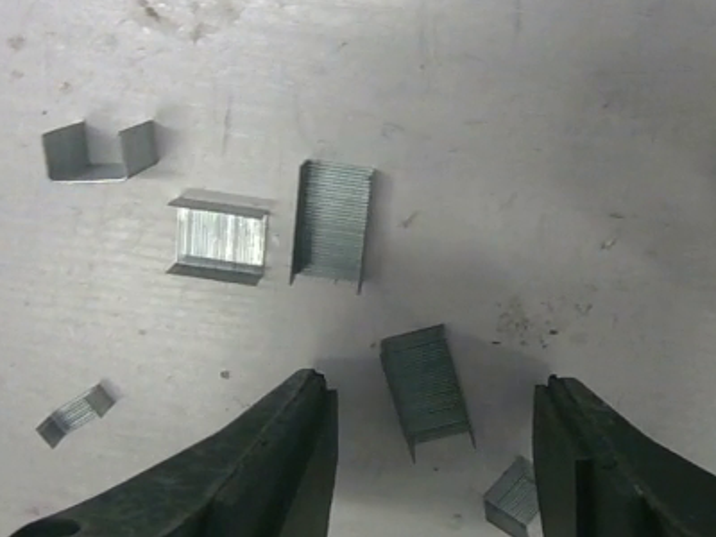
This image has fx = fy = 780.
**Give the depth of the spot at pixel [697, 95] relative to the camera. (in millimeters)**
131 millimeters.

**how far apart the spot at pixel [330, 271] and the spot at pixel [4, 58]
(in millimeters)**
66 millimeters.

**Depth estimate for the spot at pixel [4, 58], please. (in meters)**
0.141 meters.

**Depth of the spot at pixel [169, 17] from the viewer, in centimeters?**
13.6 centimeters.

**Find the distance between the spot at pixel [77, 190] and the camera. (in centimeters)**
14.6 centimeters.

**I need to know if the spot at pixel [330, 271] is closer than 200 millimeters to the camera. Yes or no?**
Yes.

